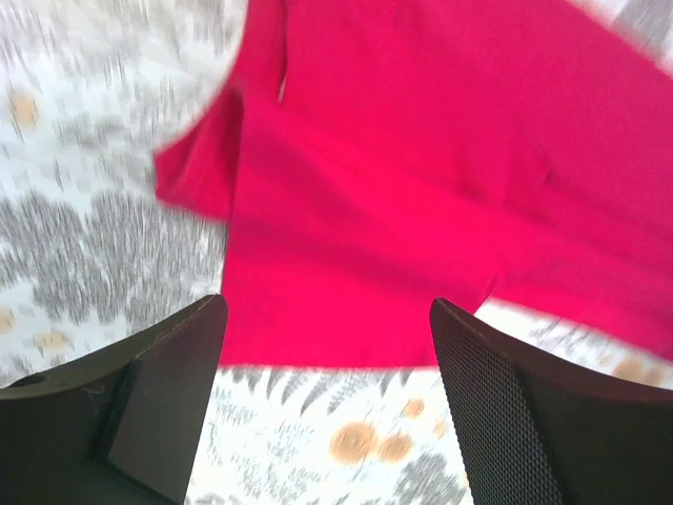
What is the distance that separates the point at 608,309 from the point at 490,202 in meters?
0.18

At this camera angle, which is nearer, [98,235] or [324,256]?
[98,235]

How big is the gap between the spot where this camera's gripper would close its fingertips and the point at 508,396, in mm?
76

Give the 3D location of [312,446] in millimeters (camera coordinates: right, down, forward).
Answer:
(-12, 148, 319)

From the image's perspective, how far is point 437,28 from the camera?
249mm

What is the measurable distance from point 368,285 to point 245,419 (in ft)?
0.43

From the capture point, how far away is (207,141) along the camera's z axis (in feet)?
0.74

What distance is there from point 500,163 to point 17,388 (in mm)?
289

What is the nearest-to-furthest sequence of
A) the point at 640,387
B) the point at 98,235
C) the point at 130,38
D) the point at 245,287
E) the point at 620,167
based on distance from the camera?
the point at 640,387, the point at 130,38, the point at 98,235, the point at 245,287, the point at 620,167

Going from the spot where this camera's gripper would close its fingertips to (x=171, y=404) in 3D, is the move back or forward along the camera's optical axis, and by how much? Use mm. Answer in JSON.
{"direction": "back", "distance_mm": 47}

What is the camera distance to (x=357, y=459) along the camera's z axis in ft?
1.10

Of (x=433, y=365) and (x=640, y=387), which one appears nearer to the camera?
(x=640, y=387)

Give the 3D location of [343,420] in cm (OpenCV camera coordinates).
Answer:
(1.2, 12.8, 32.0)

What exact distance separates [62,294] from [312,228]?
0.15m

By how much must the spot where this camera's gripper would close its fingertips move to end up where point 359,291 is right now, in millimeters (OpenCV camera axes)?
(23, 7, 140)

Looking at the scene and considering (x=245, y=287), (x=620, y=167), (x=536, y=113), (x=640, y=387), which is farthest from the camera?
(x=620, y=167)

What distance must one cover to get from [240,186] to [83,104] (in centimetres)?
9.1

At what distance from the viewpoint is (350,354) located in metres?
0.30

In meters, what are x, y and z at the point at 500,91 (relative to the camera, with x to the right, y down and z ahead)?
(0.114, -0.110, 0.272)

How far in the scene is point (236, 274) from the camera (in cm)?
26.2

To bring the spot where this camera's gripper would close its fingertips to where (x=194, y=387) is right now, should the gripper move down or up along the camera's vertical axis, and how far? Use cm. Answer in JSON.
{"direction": "down", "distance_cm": 2.0}

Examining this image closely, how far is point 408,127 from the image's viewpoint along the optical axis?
0.856ft

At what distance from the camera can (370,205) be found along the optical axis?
0.27 metres

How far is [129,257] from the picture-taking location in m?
0.24

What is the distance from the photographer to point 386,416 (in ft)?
1.09

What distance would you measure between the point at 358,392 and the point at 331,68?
0.750ft

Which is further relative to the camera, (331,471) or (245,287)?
(331,471)
